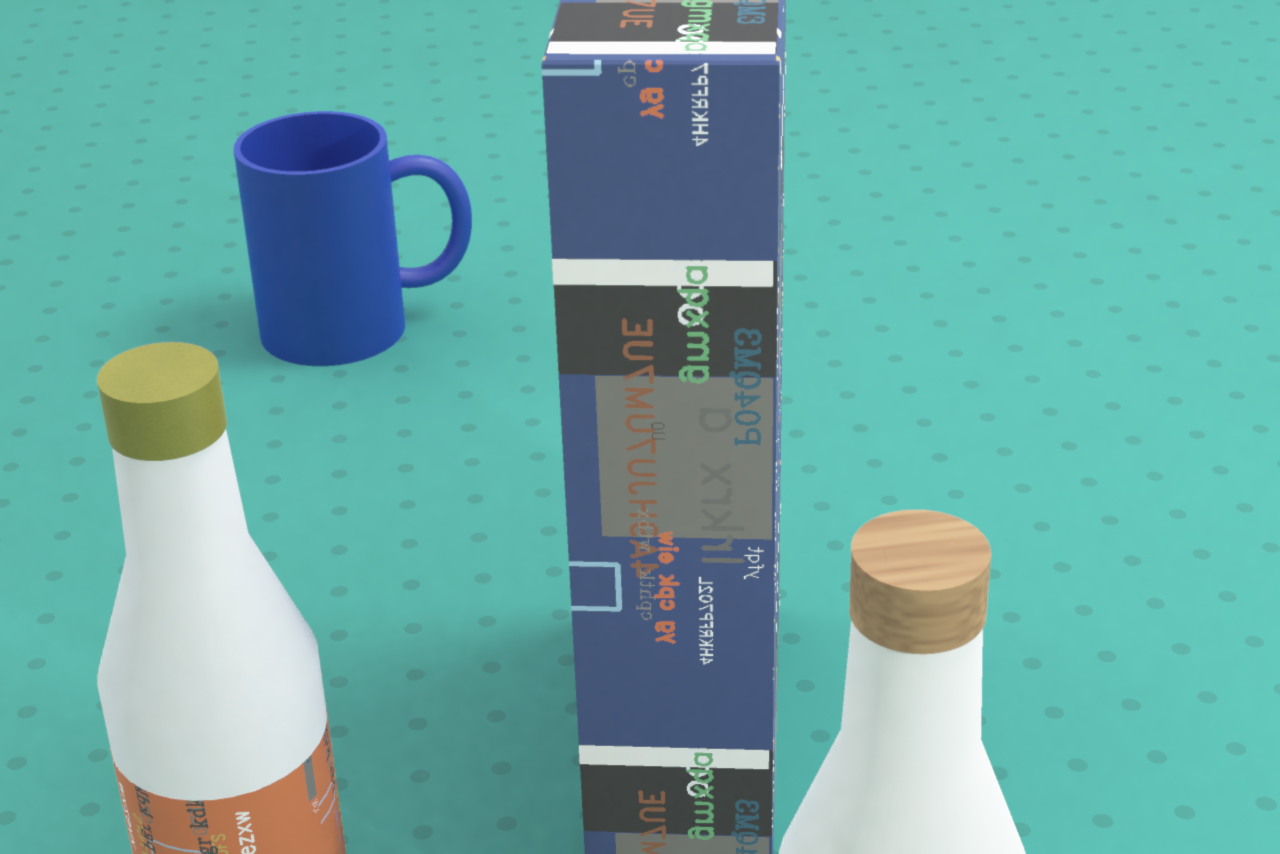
The mug seen at (333, 235) is less than 1500 mm from camera, true? Yes or no? -> yes
The bottle seen at (204, 636) is less than 800 mm from camera, true? Yes or no? -> yes
The surface at (357, 305) is less than 400 mm from camera, true? Yes or no? -> no
The surface at (346, 134) is less than 1300 mm from camera, true? Yes or no? -> yes
The surface at (732, 801) is less than 270 mm from camera, true? Yes or no? -> no
The surface at (353, 232) is less than 2000 mm from camera, true? Yes or no? -> yes
How distant is the mug seen at (333, 235) from the bottle seen at (204, 636)? Roughly is fine. -> 431 mm
